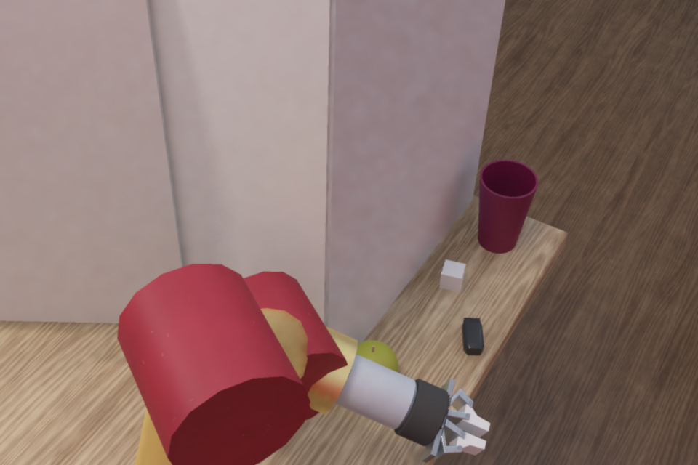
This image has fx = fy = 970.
Question: From this vantage point, how far off is the cup at (x=502, y=209)?
Answer: 1.26 m

Question: Pixel (x=678, y=262) or the block at (x=452, y=275): which one is farther away from the camera?
Answer: pixel (x=678, y=262)

Question: Compared with pixel (x=503, y=211), is pixel (x=565, y=69) farther from the camera? (Y/N)
Answer: Y

Question: Which one is more in the foreground, pixel (x=339, y=309) or pixel (x=411, y=258)?
Answer: pixel (x=339, y=309)

Question: What's the depth of the plug at (x=472, y=336) in this frame?
Answer: 1.20 m

Question: distance from pixel (x=411, y=258) to the plug at (x=472, y=336)?
Answer: 0.13 m

Question: In this picture, how far from the camera is pixel (x=224, y=66)?
Answer: 0.90 m

Question: distance camera pixel (x=428, y=439)
Answer: 0.96 m

